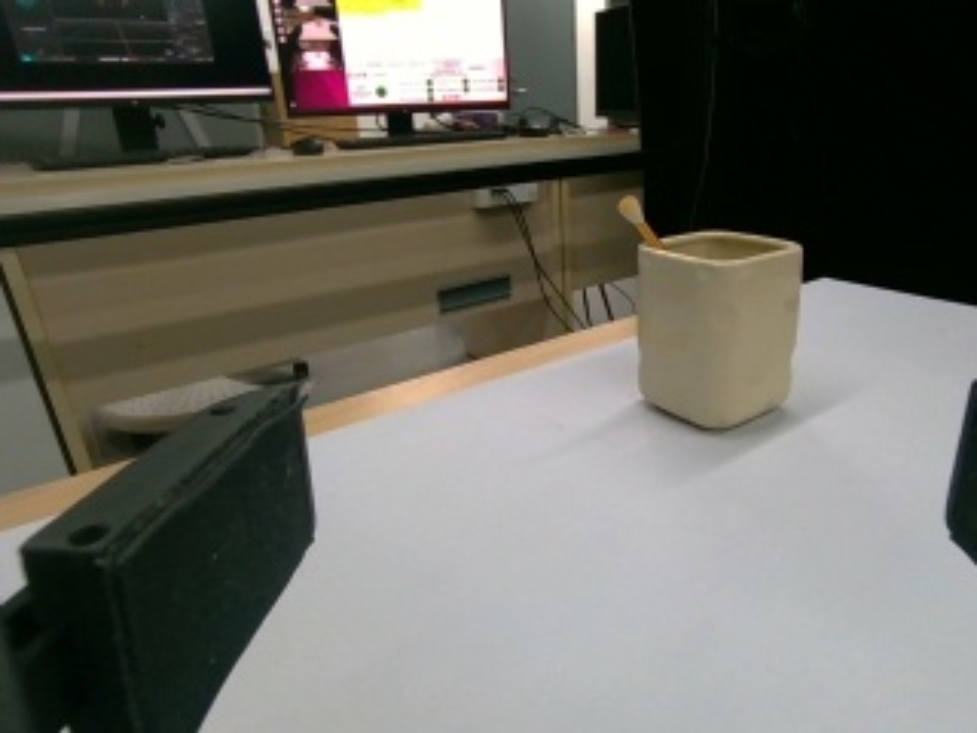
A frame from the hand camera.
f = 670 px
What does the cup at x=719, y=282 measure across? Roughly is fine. roughly 9 cm
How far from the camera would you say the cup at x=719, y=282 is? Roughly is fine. roughly 37 cm
